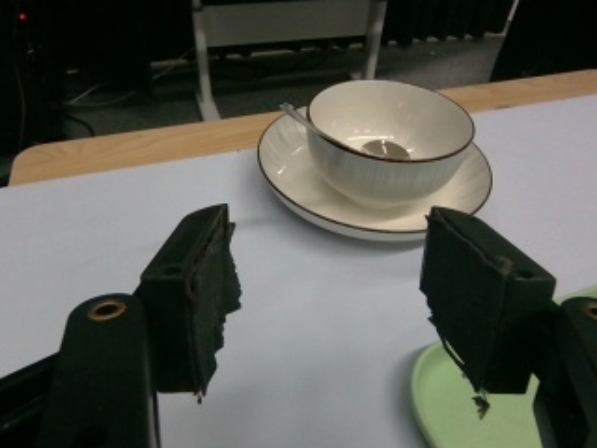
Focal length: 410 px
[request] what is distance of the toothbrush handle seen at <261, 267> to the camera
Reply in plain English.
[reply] I'd need a view that shows the toothbrush handle, and this one doesn't.
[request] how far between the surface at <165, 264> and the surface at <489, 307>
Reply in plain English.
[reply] My estimate is 6.2 cm.
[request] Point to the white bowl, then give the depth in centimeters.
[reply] <390, 140>, 32.8 cm
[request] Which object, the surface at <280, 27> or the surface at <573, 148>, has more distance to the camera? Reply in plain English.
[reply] The more distant is the surface at <280, 27>.
